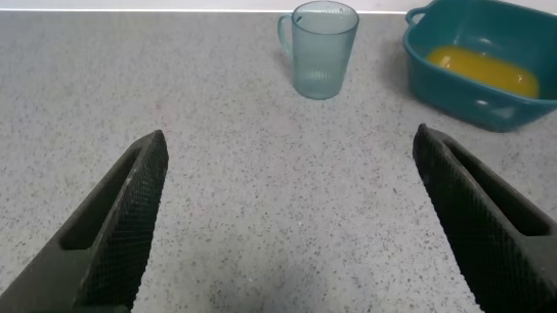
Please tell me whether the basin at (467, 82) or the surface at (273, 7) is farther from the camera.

The surface at (273, 7) is the farther one.

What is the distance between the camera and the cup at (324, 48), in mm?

I'd say 403 millimeters.

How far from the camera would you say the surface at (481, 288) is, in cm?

It's about 8.7 centimeters away.

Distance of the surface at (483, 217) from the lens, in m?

The depth is 0.087 meters.

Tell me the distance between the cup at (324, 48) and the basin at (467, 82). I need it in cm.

Somewhere around 16.6 centimeters.

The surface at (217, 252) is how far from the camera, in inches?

Depth: 13.1 inches.

